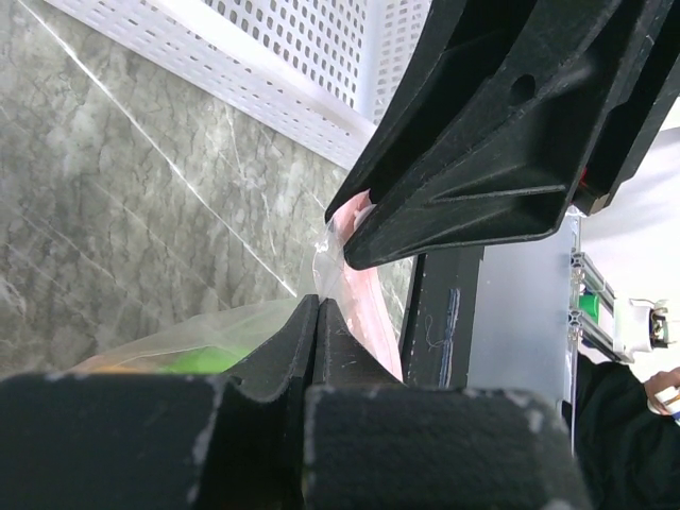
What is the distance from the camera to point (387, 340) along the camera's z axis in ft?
0.626

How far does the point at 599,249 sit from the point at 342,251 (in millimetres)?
1627

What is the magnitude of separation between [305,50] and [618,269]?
1574 mm

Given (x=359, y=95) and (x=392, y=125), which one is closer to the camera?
(x=392, y=125)

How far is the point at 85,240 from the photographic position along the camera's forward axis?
0.722ft

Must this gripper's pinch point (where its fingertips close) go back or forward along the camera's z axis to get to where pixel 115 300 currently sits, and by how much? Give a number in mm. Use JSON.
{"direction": "forward", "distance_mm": 80}

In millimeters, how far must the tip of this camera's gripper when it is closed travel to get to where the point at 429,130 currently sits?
75

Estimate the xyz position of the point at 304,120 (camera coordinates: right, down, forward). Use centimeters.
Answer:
(-2.1, -8.6, 26.1)

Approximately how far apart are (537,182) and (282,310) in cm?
21.4

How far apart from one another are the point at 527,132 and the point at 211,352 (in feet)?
0.734

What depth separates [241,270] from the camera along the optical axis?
28.8cm

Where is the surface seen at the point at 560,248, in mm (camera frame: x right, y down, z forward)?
(425, -18, 791)

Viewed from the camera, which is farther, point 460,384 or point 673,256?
point 673,256

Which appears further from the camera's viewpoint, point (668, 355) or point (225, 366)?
point (668, 355)

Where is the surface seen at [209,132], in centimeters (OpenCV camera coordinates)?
(-8.6, -8.4, 27.6)

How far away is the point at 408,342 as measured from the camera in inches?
16.65

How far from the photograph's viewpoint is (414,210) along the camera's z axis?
0.452 feet

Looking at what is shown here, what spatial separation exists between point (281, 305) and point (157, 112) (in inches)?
6.04

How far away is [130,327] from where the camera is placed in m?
0.234

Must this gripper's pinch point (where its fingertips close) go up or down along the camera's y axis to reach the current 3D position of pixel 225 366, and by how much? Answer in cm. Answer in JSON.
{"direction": "down", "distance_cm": 5.5}

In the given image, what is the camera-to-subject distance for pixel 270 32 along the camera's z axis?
31.1 cm

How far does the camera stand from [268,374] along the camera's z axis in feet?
0.261

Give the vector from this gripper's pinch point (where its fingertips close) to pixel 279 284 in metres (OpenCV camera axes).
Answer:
(-0.038, 0.002, 0.162)

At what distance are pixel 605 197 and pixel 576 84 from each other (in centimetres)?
5.1

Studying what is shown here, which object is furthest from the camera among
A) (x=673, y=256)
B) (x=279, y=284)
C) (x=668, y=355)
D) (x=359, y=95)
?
(x=673, y=256)

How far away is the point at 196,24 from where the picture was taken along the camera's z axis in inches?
6.25

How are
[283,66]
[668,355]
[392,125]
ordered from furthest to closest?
1. [668,355]
2. [283,66]
3. [392,125]
